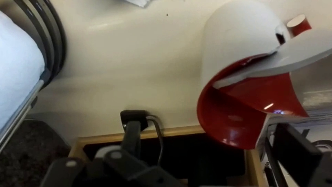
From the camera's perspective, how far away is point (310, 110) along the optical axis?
0.32 metres

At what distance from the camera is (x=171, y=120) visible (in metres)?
0.35

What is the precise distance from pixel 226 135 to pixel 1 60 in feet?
0.60

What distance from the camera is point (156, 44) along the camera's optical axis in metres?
0.28

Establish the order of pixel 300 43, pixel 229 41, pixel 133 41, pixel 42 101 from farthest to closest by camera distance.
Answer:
pixel 42 101 > pixel 133 41 > pixel 229 41 > pixel 300 43

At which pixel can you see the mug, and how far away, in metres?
[238,28], 0.192 metres

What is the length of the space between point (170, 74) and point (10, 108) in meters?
0.17

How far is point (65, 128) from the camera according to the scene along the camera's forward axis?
0.38 m

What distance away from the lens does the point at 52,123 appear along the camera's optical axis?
0.37 m

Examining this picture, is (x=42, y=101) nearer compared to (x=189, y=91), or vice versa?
(x=189, y=91)

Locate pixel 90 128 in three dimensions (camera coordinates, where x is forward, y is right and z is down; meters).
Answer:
(0.376, -0.113, 0.053)

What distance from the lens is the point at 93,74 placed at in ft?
1.01

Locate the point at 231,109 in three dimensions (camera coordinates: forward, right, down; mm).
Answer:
(204, 53, 13)

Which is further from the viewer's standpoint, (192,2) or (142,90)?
(142,90)

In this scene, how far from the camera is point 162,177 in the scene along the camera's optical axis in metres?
0.09

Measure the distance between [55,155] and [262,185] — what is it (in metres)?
0.27

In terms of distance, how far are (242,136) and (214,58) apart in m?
0.07

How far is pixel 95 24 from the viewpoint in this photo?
0.27 meters
